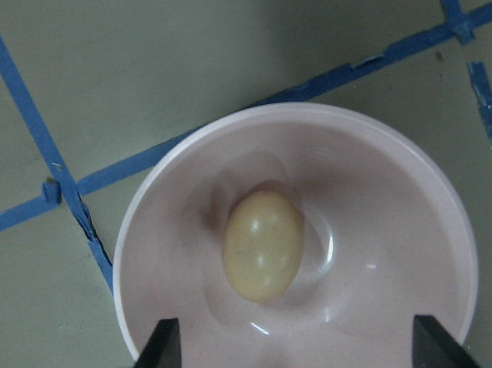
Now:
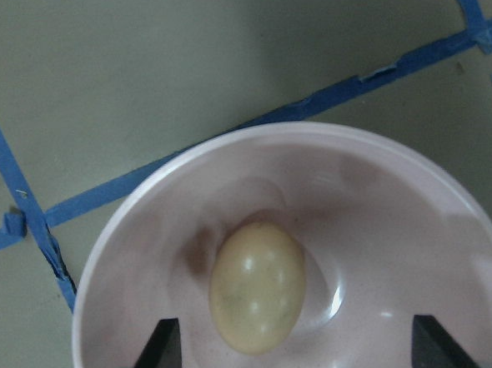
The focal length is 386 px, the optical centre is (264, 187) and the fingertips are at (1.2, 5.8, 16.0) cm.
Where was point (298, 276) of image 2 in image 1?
[297, 236]
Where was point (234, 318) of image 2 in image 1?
[243, 271]
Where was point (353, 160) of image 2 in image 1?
[344, 137]
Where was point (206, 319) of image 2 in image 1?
[218, 274]
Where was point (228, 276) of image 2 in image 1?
[238, 236]
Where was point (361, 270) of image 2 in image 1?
[351, 233]
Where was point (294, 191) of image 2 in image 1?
[294, 164]
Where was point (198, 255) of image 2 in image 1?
[211, 219]
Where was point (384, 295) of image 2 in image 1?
[370, 254]
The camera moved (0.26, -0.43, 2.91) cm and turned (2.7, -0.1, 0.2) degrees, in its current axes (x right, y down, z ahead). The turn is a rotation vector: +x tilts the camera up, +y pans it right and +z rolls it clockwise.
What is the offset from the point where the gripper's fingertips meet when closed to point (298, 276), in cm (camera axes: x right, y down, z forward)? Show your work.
In image 1: (297, 236)
Lens distortion: small
With the camera's turn undone = (297, 236) rotated by (-2.7, 0.1, -0.2) degrees = (298, 254)
Disparity in y = 254 - 276 = -22 px
Pixels from centre = 254 - 187 = 67 px
Depth = (focal length * move down - pixels from centre * move ahead) / disparity = (386 * (-0.43) - 67 * 2.91) / (-22) = (-165.98 - 194.97) / (-22) = -360.95 / (-22) = 16.4 cm
Right of the camera = (x - centre x) * depth / focal length = (298 - 264) * 16.4 / 386 = 1.4 cm
Down from the camera = (y - centre y) * depth / focal length = (276 - 187) * 16.4 / 386 = 3.8 cm
Offset = (right, down, depth) - fingertips = (1.4, 3.8, 16.4) - (1.2, 5.8, 16.0) = (0.2, -2.0, 0.4) cm
Is that point where the fingertips would close? no
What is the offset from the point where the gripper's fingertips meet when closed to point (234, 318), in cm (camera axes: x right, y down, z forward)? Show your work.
In image 1: (243, 271)
Lens distortion: small
With the camera's turn undone = (243, 271) rotated by (-2.7, 0.1, -0.2) degrees = (244, 290)
Disparity in y = 290 - 318 = -28 px
Pixels from centre = 290 - 187 = 103 px
Depth = (focal length * move down - pixels from centre * move ahead) / disparity = (386 * (-0.43) - 103 * 2.91) / (-28) = (-165.98 - 299.73) / (-28) = -465.71 / (-28) = 16.6 cm
Right of the camera = (x - centre x) * depth / focal length = (234 - 264) * 16.6 / 386 = -1.3 cm
Down from the camera = (y - centre y) * depth / focal length = (318 - 187) * 16.6 / 386 = 5.6 cm
Offset = (right, down, depth) - fingertips = (-1.3, 5.6, 16.6) - (1.2, 5.8, 16.0) = (-2.5, -0.2, 0.6) cm
Is that point where the fingertips would close? maybe
